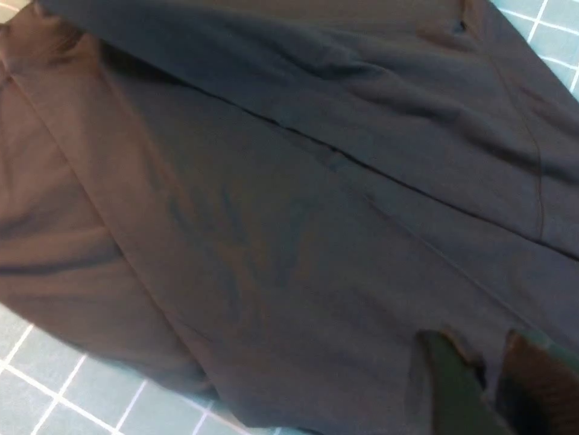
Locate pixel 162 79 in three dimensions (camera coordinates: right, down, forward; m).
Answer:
(-0.118, -0.128, 0.506)

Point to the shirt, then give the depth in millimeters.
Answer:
(268, 229), 437 millimeters

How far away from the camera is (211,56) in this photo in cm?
49.6

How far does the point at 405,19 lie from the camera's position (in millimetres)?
530

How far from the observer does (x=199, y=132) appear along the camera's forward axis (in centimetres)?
48.0

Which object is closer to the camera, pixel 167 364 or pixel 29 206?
pixel 167 364

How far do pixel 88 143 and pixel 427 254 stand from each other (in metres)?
0.303

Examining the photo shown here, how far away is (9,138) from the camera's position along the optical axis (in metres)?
0.484

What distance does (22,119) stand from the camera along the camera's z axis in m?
0.494

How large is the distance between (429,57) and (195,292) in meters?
0.298

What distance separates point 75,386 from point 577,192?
40.9cm

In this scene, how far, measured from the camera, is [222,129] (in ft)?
1.576

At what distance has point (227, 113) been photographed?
19.19 inches

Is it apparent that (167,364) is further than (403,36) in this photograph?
No

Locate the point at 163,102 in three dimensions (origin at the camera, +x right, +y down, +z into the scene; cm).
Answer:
(-11.4, -10.4, 49.4)

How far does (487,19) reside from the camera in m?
0.524

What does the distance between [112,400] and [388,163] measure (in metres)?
0.283

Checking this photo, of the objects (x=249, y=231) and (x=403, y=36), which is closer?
(x=249, y=231)
